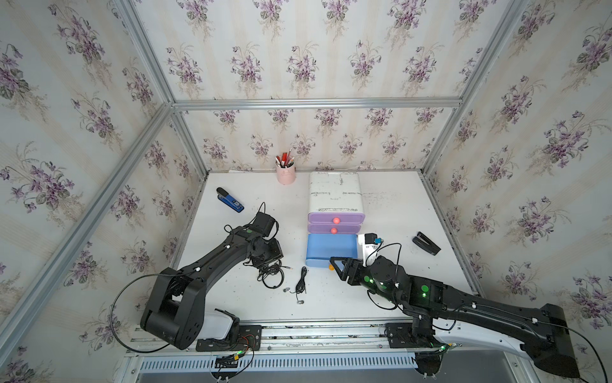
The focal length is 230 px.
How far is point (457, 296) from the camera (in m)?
0.51
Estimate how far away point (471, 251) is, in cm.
95.7
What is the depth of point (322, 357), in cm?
71.9
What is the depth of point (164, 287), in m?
0.43
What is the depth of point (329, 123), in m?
1.07
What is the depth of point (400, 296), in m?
0.52
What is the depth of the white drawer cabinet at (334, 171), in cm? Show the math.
Edge pixels: (309, 171), (358, 171)
Physical span ~ 18.9 cm
Span in the image = 358 - 309 = 49 px
Depth = focal length * physical span / span in the image = 230 * 18.9 / 49 = 88.7 cm
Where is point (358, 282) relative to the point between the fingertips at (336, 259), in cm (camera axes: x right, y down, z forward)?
4.8, 3.9, -8.3
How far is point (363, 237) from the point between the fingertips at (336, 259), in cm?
11.9
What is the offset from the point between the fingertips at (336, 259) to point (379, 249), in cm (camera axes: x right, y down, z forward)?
10.4, -5.3, -8.9
